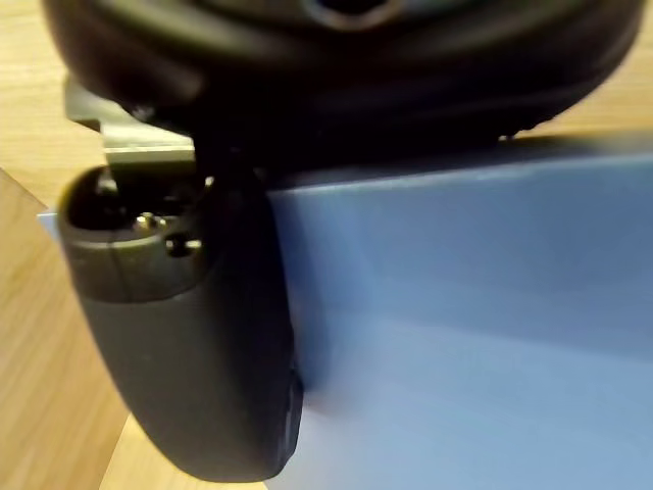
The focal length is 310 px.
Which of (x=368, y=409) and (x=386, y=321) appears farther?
(x=368, y=409)

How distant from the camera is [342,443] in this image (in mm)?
112

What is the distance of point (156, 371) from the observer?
0.058m

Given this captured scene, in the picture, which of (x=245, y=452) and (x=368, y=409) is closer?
(x=245, y=452)

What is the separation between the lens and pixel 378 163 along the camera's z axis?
0.062 meters

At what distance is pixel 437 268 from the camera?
0.065m

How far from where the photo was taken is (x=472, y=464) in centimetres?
9.7

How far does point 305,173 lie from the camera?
0.220ft

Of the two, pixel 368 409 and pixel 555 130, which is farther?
pixel 555 130

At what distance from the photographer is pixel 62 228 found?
0.049 meters

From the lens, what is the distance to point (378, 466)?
0.113 metres

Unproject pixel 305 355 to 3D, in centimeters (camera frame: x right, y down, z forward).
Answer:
(-0.8, 3.2, 9.2)

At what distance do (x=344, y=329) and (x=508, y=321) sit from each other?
3.9cm

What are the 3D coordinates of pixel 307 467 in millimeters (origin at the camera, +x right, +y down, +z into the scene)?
(-11, 93, 129)

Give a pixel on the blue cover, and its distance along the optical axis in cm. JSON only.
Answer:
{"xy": [459, 306], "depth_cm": 6.9}

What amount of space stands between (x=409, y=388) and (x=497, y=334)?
32 millimetres

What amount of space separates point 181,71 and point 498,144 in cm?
5.5

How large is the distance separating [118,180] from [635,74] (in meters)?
0.180
